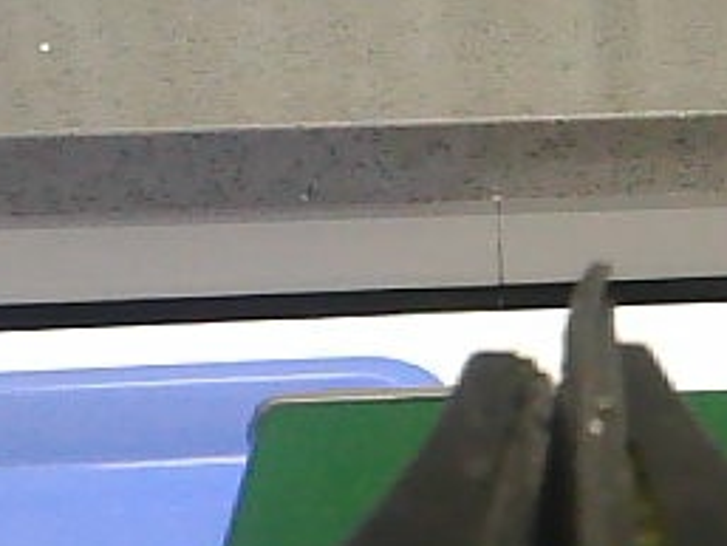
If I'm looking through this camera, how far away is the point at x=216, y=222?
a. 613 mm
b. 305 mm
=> a
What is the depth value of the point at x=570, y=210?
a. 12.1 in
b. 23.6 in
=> b
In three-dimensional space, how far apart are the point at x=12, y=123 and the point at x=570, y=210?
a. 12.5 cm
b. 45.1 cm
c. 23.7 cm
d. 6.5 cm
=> c
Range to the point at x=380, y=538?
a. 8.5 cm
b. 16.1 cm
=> a
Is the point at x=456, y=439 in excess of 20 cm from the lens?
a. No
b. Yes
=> a
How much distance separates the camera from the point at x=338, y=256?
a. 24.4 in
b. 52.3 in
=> a
